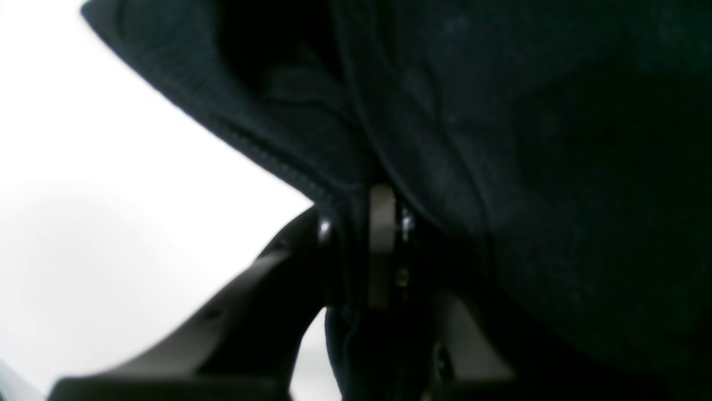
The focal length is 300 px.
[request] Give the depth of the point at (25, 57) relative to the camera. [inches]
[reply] Around 5.0 in.
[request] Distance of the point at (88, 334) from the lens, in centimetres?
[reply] Around 19.9 cm.
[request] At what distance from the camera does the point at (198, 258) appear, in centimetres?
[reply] Around 14.5 cm.
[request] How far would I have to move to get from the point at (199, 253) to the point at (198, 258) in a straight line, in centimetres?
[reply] Around 0.3 cm.
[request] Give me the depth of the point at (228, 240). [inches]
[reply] Around 5.4 in.
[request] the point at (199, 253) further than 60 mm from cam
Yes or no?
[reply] Yes.
